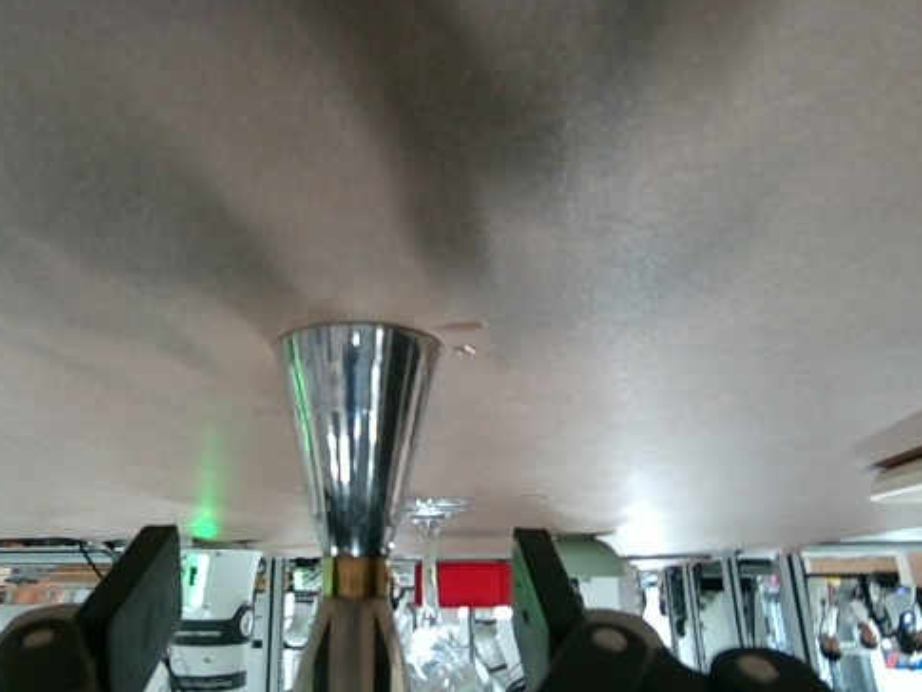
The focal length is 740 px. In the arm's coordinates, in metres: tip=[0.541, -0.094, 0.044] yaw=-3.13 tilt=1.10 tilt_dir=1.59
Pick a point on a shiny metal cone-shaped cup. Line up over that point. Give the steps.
Shiny metal cone-shaped cup: at (356, 375)
Going straight down, the gripper lands at: (343, 585)
Offset right in the picture ~ 0.004 m
Offset up in the picture ~ 0.016 m
Picture right, in the arm's axes = (cos(yaw), sin(yaw)) = (cos(-3.13), sin(-3.13)) = (-1.000, -0.012)
Picture up, in the arm's axes = (-sin(yaw), cos(yaw)) = (0.012, -1.000)
Move = offset right * picture right + offset up * picture up = 0.004 * (-1.000, -0.012) + 0.016 * (0.012, -1.000) = (-0.004, -0.016) m
New position = tip + move = (0.541, -0.094) + (-0.004, -0.016) = (0.537, -0.110) m
Distance to move = sqrt((-0.004)**2 + (-0.016)**2) = 0.016 m
Lined up already (within 0.02 m)? 0.016 < 0.02, so yes
